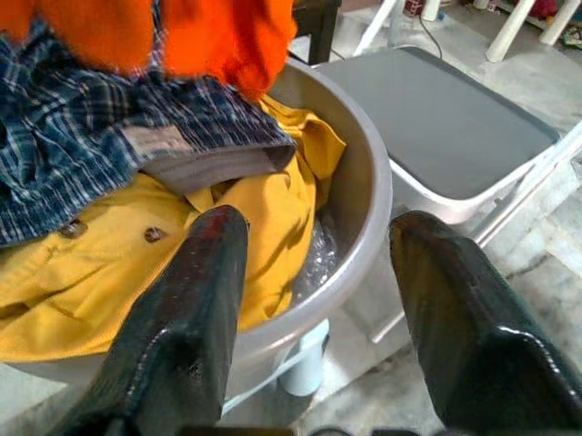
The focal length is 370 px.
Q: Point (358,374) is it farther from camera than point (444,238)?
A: Yes
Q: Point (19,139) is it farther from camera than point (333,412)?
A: No
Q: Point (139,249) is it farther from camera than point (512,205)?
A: No
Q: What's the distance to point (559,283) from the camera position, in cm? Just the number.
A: 97
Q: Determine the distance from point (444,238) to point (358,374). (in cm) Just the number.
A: 79
